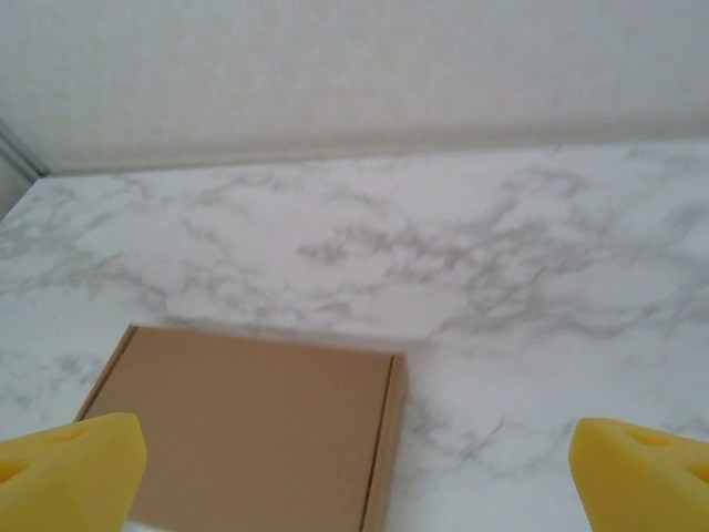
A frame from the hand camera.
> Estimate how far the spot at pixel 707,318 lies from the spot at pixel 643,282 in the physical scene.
0.056 metres
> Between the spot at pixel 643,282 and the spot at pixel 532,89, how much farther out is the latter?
0.105 metres
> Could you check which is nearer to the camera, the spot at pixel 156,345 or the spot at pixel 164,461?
The spot at pixel 164,461
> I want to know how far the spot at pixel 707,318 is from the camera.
0.373 metres
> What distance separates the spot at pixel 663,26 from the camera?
0.433 metres
